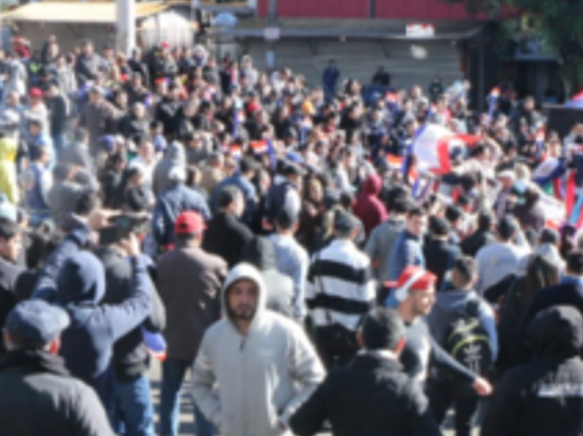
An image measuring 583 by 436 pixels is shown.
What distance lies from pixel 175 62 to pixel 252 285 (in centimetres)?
2166

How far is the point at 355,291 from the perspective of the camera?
329 inches

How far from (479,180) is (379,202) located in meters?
2.07

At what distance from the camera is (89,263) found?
6.76 metres

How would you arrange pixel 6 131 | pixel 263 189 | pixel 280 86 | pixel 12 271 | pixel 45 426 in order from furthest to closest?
pixel 280 86
pixel 6 131
pixel 263 189
pixel 12 271
pixel 45 426

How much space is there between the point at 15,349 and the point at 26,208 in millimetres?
9661

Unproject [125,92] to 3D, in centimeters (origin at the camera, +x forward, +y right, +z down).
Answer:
(2175, -280, -214)

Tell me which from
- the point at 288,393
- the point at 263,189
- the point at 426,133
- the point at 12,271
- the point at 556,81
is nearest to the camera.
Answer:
the point at 288,393

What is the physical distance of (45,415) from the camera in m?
4.82

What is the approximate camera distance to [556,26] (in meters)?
37.5

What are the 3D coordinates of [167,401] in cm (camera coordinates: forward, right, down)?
(880, -86, 128)

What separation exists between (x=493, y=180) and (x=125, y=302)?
9.17m

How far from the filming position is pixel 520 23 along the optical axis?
40.8m

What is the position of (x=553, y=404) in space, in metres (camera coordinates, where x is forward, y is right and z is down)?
(5.42, 1.15, 0.82)

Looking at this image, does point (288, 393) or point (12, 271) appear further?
point (12, 271)

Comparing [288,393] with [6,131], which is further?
[6,131]

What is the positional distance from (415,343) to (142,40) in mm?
36825

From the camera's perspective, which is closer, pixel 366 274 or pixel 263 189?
pixel 366 274

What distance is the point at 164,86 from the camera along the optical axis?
75.0ft

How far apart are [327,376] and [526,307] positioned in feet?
7.91

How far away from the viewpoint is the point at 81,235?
790cm

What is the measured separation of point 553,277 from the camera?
772cm

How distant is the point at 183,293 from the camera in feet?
27.9
